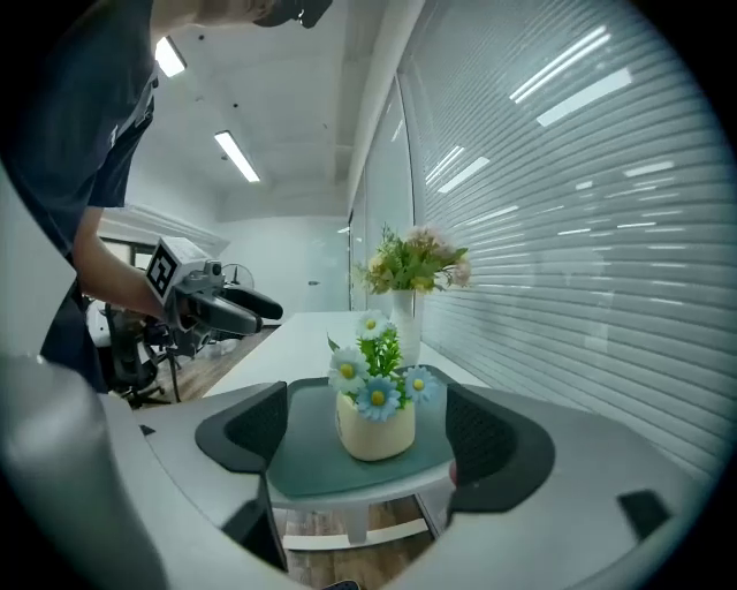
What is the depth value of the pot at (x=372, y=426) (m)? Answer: About 0.154 m.
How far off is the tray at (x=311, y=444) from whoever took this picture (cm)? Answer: It's about 17.1 cm away.
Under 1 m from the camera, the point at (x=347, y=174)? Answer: No.
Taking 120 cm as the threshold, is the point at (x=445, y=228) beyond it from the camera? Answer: No.
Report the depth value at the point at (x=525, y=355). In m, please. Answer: 0.242 m from the camera.
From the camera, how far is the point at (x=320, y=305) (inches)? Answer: I'd say 115.5 in.
